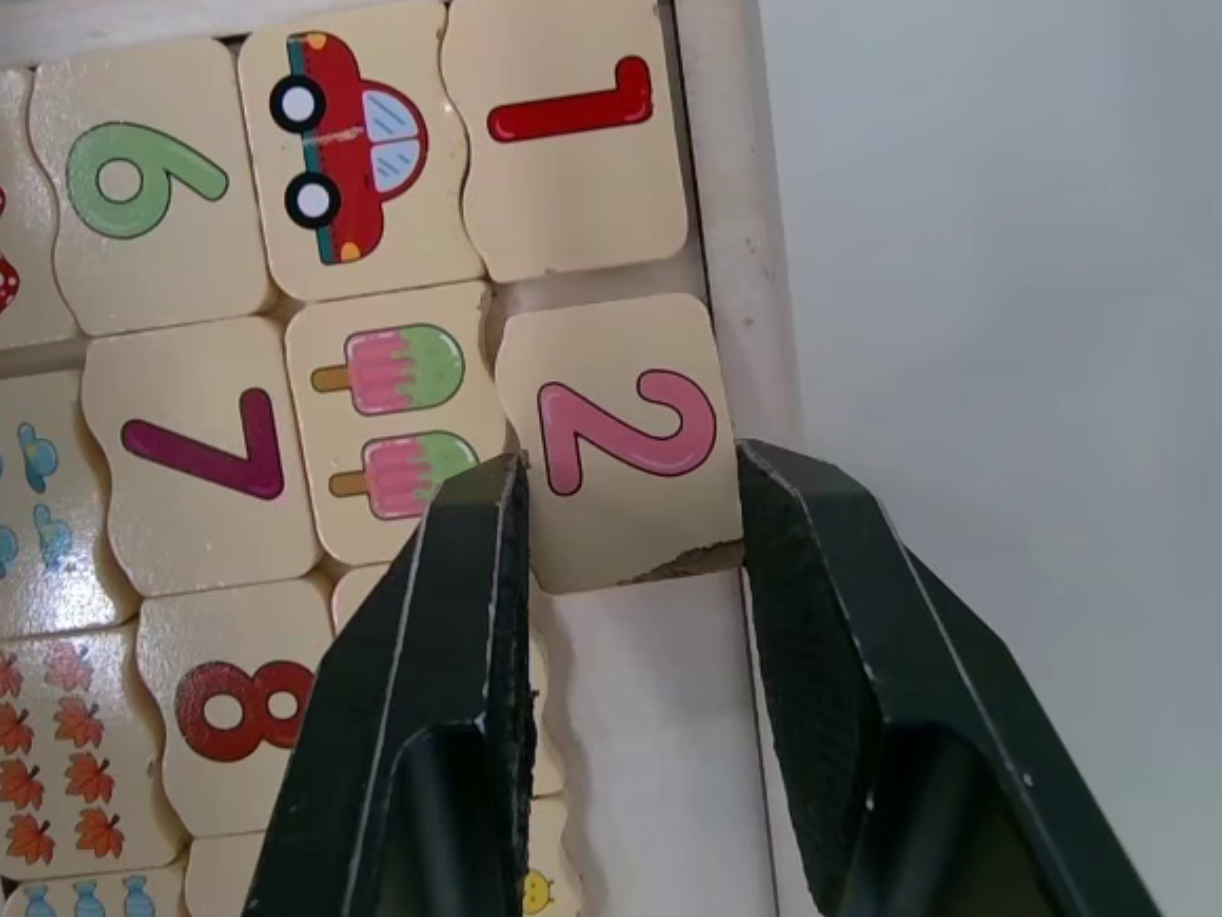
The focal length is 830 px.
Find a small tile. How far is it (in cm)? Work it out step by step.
Location: (138, 127)
Edges: (124, 49), (171, 323)
Span in pixels = √((171 - 124)² + (323 - 49)²) = 278 px
Physical span ≈ 3.5 cm
Depth = focal length × physical span / span in pixels = 830 × 3.5 / 278 = 10.4 cm
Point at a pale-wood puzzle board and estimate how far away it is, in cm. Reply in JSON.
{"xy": [723, 180], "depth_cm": 10.2}
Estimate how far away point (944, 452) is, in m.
0.106
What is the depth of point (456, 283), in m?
0.104
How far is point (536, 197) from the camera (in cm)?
10.1
